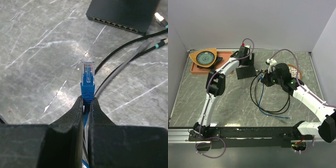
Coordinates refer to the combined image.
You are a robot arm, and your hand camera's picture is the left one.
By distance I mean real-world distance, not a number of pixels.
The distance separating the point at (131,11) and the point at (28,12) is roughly 32 centimetres.
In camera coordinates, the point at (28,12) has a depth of 44 centimetres.
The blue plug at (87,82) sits 13 centimetres from the camera.
